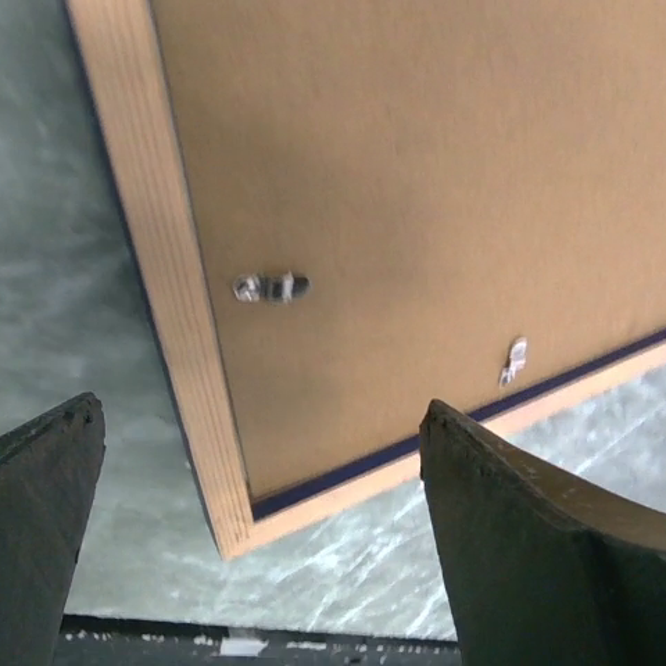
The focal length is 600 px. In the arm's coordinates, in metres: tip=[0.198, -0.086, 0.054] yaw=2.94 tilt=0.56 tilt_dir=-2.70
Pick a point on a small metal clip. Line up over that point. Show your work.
Small metal clip: pixel (518, 353)
Going straight down, the gripper lands at: (219, 349)
Gap right in the picture ~ 0.129 m
Gap up in the picture ~ -0.041 m
Picture right, in the arm's axes = (cos(yaw), sin(yaw)) = (cos(2.94), sin(2.94)) = (-0.980, 0.200)
Picture up, in the arm's axes = (-sin(yaw), cos(yaw)) = (-0.200, -0.980)
Move = gap right * picture right + gap up * picture up = 0.129 * (-0.980, 0.200) + (-0.041) * (-0.200, -0.980) = (-0.118, 0.066) m
New position = tip + move = (0.198, -0.086) + (-0.118, 0.066) = (0.080, -0.020) m
Distance to move = sqrt((-0.118)**2 + 0.066**2) = 0.135 m
Lined up already (within 0.02 m)? 0.135 >= 0.02, so no
